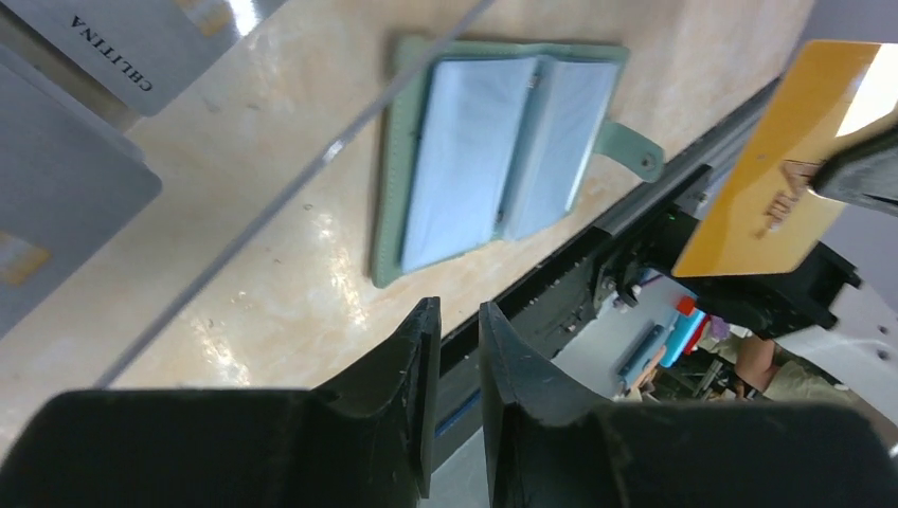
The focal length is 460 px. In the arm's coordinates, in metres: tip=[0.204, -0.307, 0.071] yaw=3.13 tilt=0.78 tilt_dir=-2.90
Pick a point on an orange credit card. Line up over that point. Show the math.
Orange credit card: pixel (830, 108)
Where the gripper would land: (352, 232)
Gap right in the picture ≈ 0.093 m
Gap up in the picture ≈ 0.060 m
Picture right, in the arm's axes = (cos(yaw), sin(yaw)) = (cos(3.13), sin(3.13)) = (-1.000, 0.012)
Picture up, in the arm's axes = (-sin(yaw), cos(yaw)) = (-0.012, -1.000)
Move = gap right * picture right + gap up * picture up = 0.093 * (-1.000, 0.012) + 0.060 * (-0.012, -1.000) = (-0.094, -0.059) m
Goal = tip + move = (0.204, -0.307) + (-0.094, -0.059) = (0.110, -0.366) m
Distance to move = sqrt((-0.094)^2 + (-0.059)^2) = 0.111 m
Already lined up (within 0.02 m)? 0.111 >= 0.02, so no
